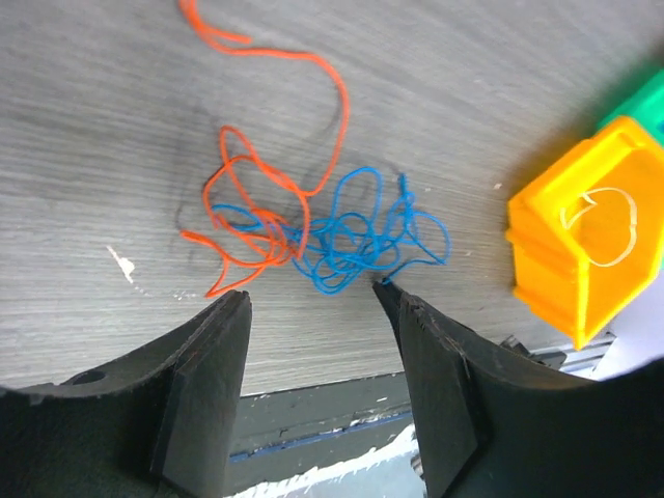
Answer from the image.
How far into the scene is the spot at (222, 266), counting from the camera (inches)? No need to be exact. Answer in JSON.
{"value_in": 9}
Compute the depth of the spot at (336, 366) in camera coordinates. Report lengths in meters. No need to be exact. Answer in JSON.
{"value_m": 0.33}
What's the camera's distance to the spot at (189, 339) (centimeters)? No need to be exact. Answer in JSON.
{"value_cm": 10}
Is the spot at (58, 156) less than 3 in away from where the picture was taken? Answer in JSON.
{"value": false}
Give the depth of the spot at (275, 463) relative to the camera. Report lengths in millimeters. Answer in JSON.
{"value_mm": 339}
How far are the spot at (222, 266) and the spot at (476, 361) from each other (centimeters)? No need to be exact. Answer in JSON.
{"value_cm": 17}
